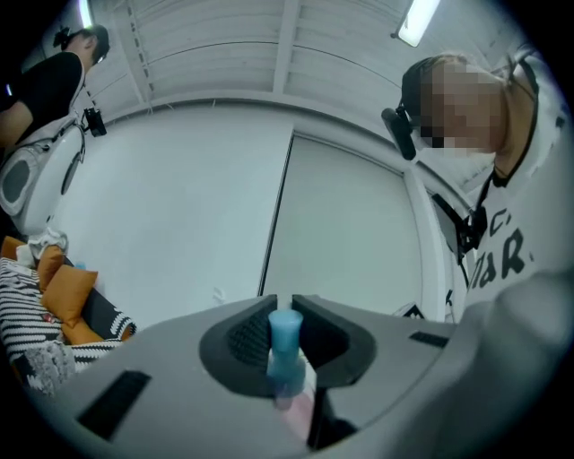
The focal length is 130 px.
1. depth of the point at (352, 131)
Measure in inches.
approximately 48.1 inches
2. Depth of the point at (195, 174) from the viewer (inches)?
approximately 29.7 inches
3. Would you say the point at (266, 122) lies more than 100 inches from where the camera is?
no
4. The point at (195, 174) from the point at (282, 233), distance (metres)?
approximately 0.700 metres
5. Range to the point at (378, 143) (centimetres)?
approximately 124.6 centimetres
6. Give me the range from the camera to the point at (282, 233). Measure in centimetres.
approximately 88.9 centimetres
